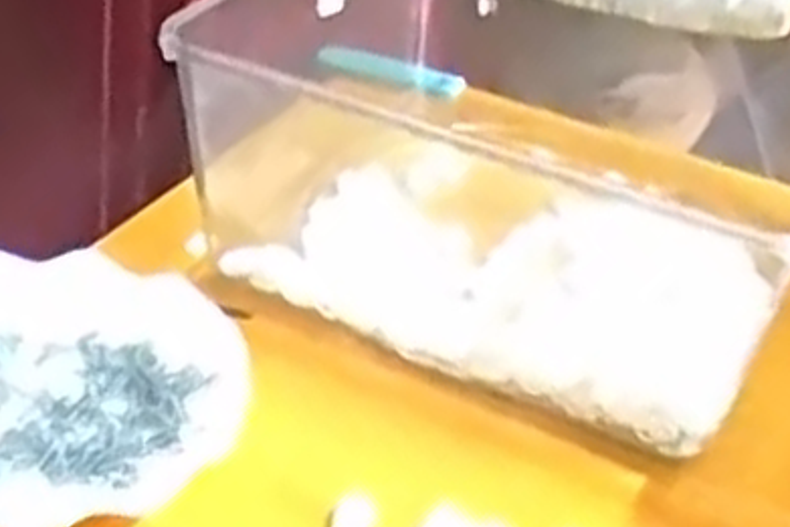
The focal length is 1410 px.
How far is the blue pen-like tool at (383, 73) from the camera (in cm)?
91.4
